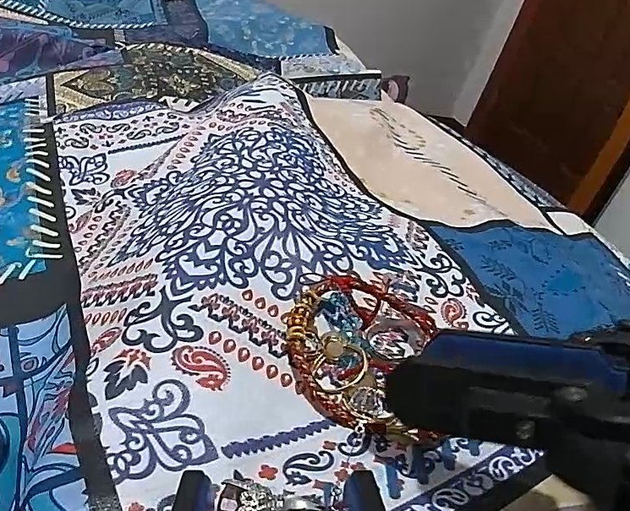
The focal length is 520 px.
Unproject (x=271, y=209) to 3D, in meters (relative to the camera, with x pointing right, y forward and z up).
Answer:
(-0.017, 0.210, 0.019)

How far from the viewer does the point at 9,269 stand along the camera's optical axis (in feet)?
0.687

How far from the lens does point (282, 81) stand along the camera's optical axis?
35.0cm

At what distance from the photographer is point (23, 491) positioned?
4.51 inches

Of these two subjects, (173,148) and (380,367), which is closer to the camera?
(380,367)

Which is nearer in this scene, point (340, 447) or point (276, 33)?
point (340, 447)

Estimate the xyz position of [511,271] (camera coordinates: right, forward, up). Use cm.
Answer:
(9.6, 24.4, -0.5)

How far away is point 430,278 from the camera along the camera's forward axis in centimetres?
22.0

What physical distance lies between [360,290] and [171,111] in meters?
0.201

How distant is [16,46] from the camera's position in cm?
51.9

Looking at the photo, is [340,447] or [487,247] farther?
[487,247]

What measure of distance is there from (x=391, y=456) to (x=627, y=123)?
4.113ft

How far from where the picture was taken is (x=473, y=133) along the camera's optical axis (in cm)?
223.3

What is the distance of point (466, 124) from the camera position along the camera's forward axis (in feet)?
7.554

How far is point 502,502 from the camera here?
0.402 feet

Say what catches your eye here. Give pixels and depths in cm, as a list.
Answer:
- patterned bedspread (195, 194): 21.8 cm

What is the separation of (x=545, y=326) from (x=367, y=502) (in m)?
0.148

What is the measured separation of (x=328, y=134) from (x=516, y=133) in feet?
6.275
